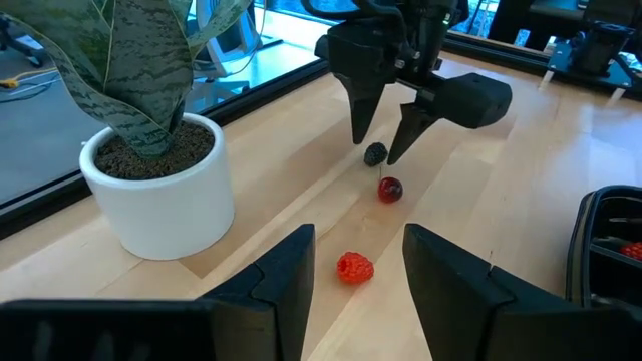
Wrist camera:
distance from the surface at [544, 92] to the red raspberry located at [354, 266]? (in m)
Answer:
Around 0.51 meters, point to point.
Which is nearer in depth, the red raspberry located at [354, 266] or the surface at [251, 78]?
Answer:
The red raspberry located at [354, 266] is closer to the camera.
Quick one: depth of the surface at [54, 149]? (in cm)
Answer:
The camera is 158 centimeters from the surface at [54, 149].
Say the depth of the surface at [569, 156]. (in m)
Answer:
0.39 meters from the camera.
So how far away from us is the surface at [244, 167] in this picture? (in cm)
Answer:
Depth: 33 centimeters.
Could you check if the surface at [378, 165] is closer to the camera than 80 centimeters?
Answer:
yes
